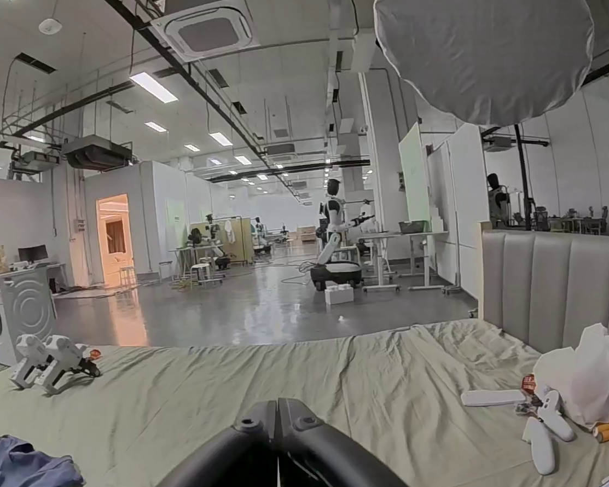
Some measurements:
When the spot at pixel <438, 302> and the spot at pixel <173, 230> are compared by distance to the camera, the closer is the spot at pixel <438, 302>.
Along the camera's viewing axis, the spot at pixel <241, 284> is 5.62m out.
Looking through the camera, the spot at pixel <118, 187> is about 6.85m away.
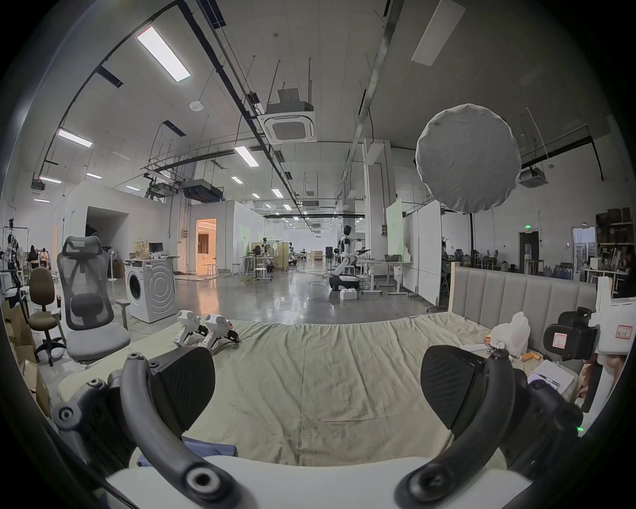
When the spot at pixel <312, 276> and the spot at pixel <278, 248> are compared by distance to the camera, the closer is the spot at pixel <312, 276>.
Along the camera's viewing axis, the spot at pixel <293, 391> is 0.53m out.
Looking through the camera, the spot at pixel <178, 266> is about 6.00m away.
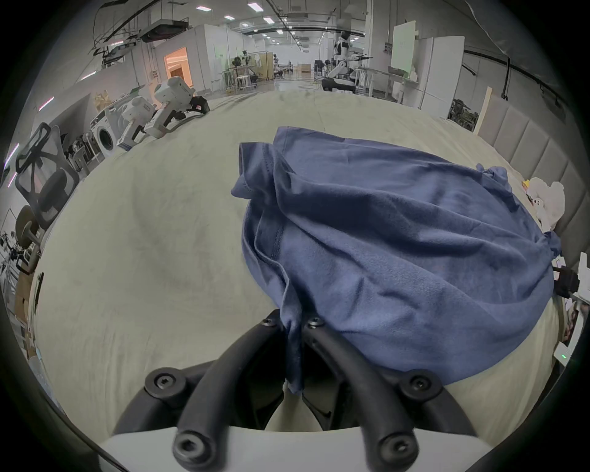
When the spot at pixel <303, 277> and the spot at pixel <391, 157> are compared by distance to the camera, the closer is the spot at pixel <303, 277>.
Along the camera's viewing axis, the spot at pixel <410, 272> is 0.10m out.
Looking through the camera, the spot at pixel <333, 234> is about 0.12m away.
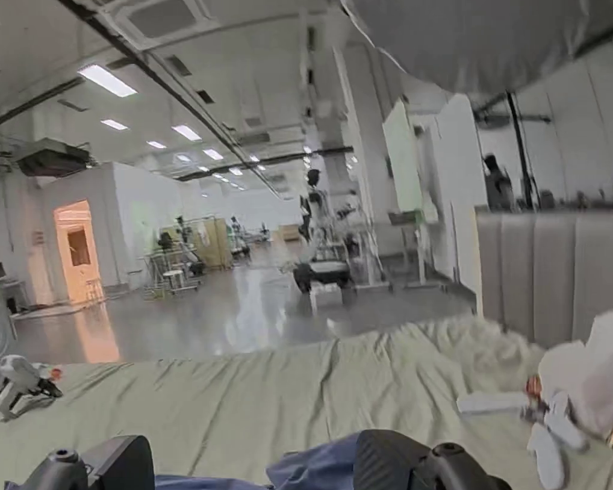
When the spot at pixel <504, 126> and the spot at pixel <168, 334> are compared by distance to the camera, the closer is the spot at pixel <168, 334>.
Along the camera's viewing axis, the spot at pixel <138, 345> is 3.10m out.
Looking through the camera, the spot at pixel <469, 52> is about 1.00m away.
